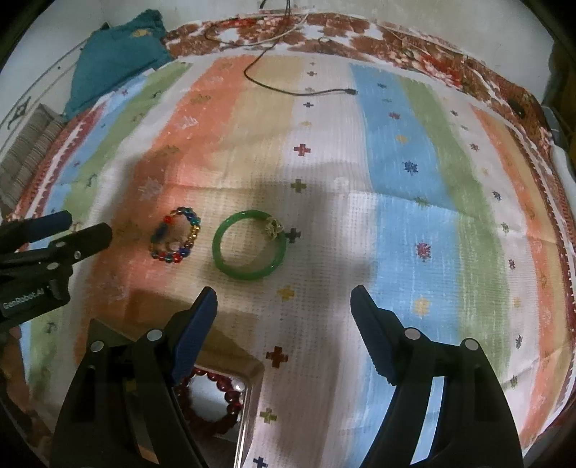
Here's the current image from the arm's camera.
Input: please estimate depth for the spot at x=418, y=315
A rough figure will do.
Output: Approx. 176 mm.
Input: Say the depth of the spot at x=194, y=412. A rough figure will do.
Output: Approx. 141 mm.
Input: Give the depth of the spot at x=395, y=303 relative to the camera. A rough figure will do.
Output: Approx. 183 mm.
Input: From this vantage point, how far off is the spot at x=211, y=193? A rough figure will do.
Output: Approx. 236 mm.
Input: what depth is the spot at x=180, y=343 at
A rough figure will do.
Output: Approx. 70 mm.
